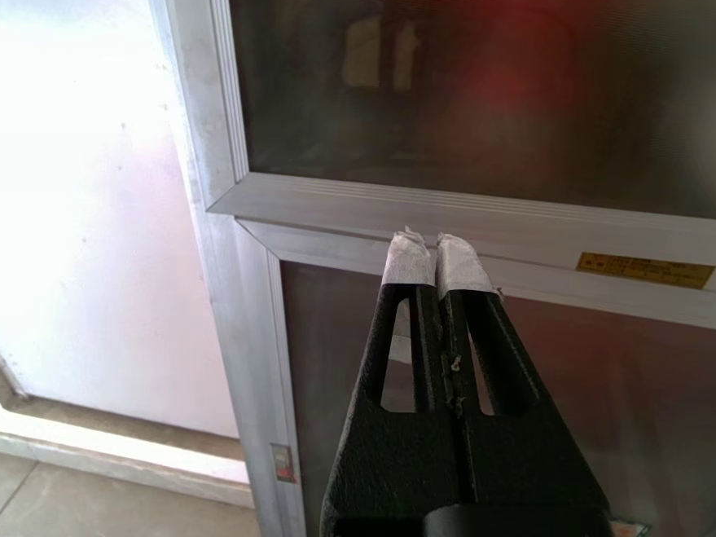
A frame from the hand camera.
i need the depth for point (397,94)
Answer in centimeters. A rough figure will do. About 33cm.
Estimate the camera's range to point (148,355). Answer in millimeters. 949mm, roughly.
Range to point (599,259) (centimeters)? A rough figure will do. The depth is 35cm.
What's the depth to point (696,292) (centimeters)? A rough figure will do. It's roughly 35cm from the lens.
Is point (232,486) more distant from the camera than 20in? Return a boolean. true
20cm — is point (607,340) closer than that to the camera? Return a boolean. false
